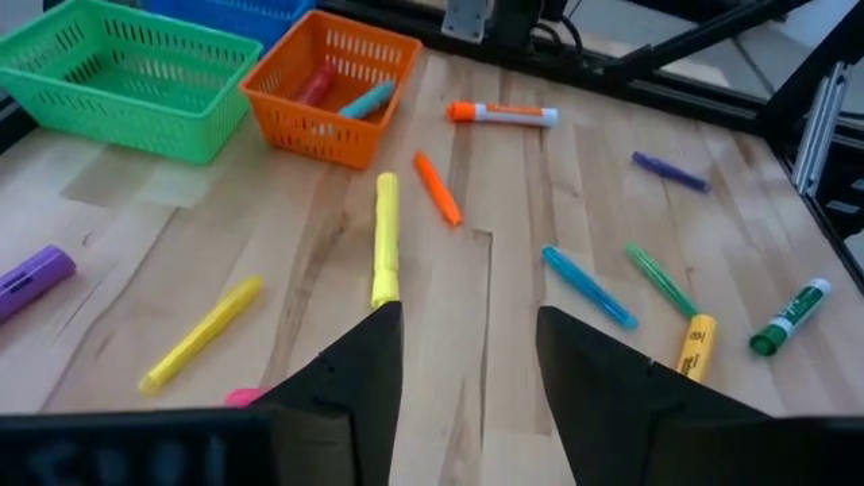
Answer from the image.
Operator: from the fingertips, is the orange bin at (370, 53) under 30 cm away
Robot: Nope
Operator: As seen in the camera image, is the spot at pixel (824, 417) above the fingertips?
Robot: Nope.
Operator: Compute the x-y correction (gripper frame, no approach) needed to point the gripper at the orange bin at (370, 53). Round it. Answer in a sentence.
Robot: Move the gripper 8 cm to the left and 9 cm up.
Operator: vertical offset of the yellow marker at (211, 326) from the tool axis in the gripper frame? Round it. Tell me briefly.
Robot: Target offset 7 cm down.
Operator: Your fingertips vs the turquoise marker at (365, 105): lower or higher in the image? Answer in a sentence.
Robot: In the image, the fingertips appear lower than the turquoise marker at (365, 105).
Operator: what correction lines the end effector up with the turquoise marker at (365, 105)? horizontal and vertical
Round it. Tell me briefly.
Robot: About 8 cm to the left and 4 cm up.
